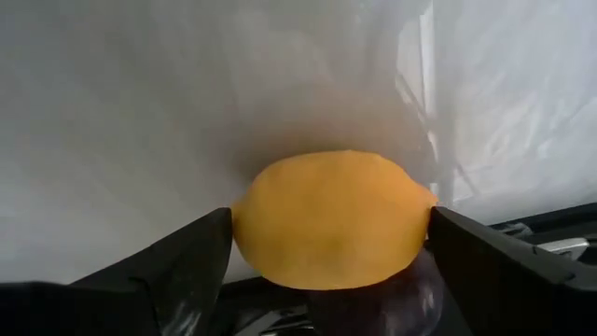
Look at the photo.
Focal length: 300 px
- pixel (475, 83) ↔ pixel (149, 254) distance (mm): 116
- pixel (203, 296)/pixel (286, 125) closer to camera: pixel (203, 296)
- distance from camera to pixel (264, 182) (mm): 107
